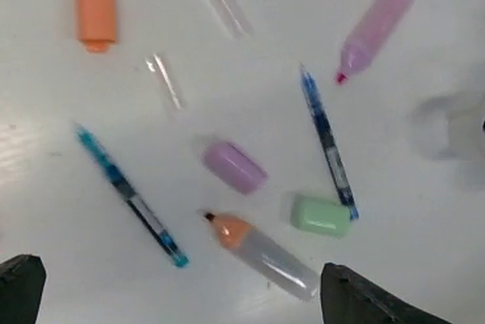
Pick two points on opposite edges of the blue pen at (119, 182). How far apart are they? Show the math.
True span: about 11.7 cm
Edge pixels: (76, 126), (184, 265)
Span in pixels = sqrt((184 - 76)^2 + (265 - 126)^2) = 176 px
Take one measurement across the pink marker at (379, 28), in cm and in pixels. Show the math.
True span: about 2.4 cm
Edge pixels: (363, 17), (389, 35)
Span in pixels = sqrt((389 - 363)^2 + (35 - 17)^2) = 32 px
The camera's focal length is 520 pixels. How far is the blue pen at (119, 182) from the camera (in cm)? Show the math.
Depth = focal length * true span / span in pixels = 520 * 11.7 / 176 = 34.6 cm
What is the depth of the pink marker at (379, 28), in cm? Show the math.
Depth = focal length * true span / span in pixels = 520 * 2.4 / 32 = 39.0 cm
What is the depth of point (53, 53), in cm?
32.4
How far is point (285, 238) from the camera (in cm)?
38.3
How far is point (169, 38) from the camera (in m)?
0.34
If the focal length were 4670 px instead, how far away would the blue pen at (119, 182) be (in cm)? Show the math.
Depth = focal length * true span / span in pixels = 4670 * 11.7 / 176 = 310.4 cm
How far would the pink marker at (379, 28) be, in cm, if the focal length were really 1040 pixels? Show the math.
Depth = focal length * true span / span in pixels = 1040 * 2.4 / 32 = 78.0 cm
